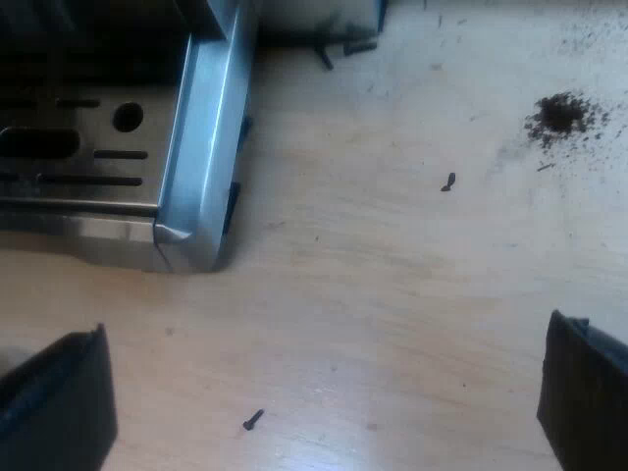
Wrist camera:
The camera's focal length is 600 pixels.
**What's the depth to the spot at (263, 396)? Use centimeters.**
35.7 centimeters

**how far is the spot at (427, 183) from the spot at (40, 222) in real life
Use centimeters.**
23.2 centimeters

**Could you estimate how far the spot at (427, 183) is from the camera? Use centimeters.**
37.6 centimeters

